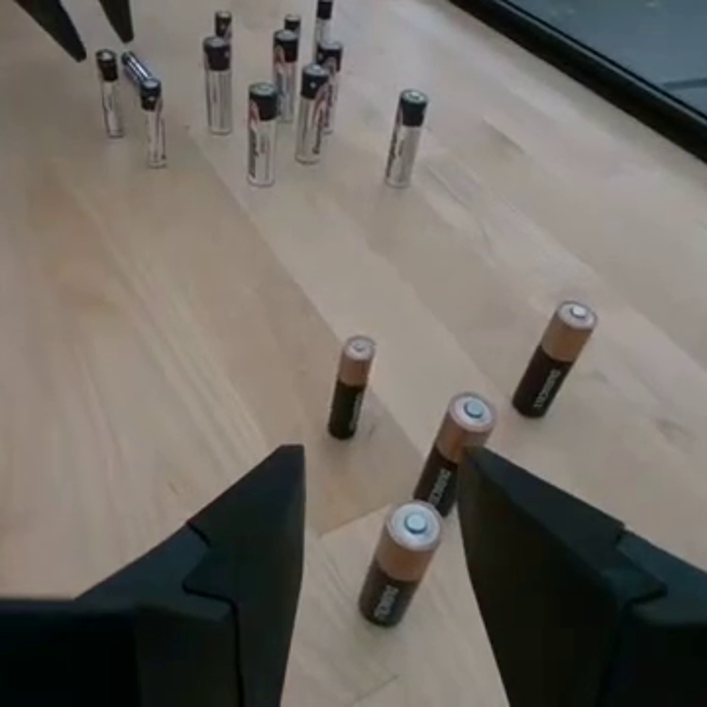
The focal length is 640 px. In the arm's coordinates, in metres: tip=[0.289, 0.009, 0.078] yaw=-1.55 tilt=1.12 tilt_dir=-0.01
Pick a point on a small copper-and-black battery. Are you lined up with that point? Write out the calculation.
Small copper-and-black battery: pixel (411, 533)
Going straight down, the gripper lands at: (351, 652)
Gap right in the image ≈ 0.011 m
Gap up in the image ≈ 0.010 m
Image right, in the arm's axes = (cos(yaw), sin(yaw)) = (cos(-1.55), sin(-1.55)) = (0.021, -1.000)
Image up, in the arm's axes = (-sin(yaw), cos(yaw)) = (1.000, 0.021)
Move = gap right × image right + gap up × image up = 0.011 × (0.021, -1.000) + 0.010 × (1.000, 0.021) = (0.010, -0.011) m
Target = tip + move = (0.289, 0.009) + (0.010, -0.011) = (0.299, -0.002) m
Length of the move = √(0.010² + (-0.011)²) = 0.015 m
Lined up (within 0.02 m)? 0.015 < 0.02, so yes
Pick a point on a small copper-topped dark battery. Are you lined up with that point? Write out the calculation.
Small copper-topped dark battery: pixel (572, 323)
Going straight down, the gripper lands at: (351, 652)
Gap right in the image ≈ 0.070 m
Gap up in the image ≈ 0.088 m
Image right, in the arm's axes = (cos(yaw), sin(yaw)) = (cos(-1.55), sin(-1.55)) = (0.021, -1.000)
Image up, in the arm's axes = (-sin(yaw), cos(yaw)) = (1.000, 0.021)
Move = gap right × image right + gap up × image up = 0.070 × (0.021, -1.000) + 0.088 × (1.000, 0.021) = (0.089, -0.068) m
Target = tip + move = (0.289, 0.009) + (0.089, -0.068) = (0.378, -0.059) m
Length of the move = √(0.089² + (-0.068)²) = 0.112 m
Lined up (within 0.02 m)? 0.112 ≥ 0.02, so no
